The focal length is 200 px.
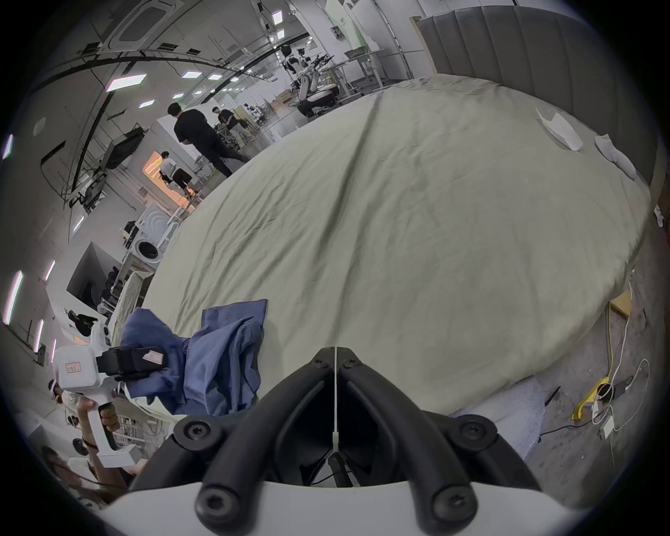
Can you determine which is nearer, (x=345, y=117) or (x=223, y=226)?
(x=223, y=226)

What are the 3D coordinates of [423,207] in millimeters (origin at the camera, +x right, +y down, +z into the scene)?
(115, -78, 233)

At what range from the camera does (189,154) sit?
459.0cm

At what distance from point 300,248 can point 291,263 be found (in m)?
0.03

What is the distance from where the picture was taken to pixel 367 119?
0.49m

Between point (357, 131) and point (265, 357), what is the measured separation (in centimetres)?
57.1

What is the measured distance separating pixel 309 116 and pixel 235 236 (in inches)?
154.71

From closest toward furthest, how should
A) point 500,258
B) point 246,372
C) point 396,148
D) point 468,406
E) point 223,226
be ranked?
point 468,406
point 500,258
point 246,372
point 396,148
point 223,226

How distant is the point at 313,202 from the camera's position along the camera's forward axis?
350 millimetres

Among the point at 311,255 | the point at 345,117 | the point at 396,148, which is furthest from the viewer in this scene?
the point at 345,117

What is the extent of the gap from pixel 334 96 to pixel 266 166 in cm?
364.8

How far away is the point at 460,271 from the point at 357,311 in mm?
114

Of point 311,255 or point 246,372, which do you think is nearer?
point 246,372

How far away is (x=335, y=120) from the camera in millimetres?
648

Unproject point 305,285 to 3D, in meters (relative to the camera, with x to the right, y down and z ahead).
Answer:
(-0.037, 0.022, 0.253)

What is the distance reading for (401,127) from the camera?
38.2 centimetres

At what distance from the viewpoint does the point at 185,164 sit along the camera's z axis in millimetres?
4694

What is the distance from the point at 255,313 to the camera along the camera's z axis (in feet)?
0.88

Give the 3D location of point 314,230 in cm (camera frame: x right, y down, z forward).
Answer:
(-3.1, -5.9, 30.4)

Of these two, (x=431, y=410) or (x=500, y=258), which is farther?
(x=500, y=258)

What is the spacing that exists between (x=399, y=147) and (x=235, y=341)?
0.43 m

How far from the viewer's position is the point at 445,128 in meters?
0.31

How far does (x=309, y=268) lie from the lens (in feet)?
0.87
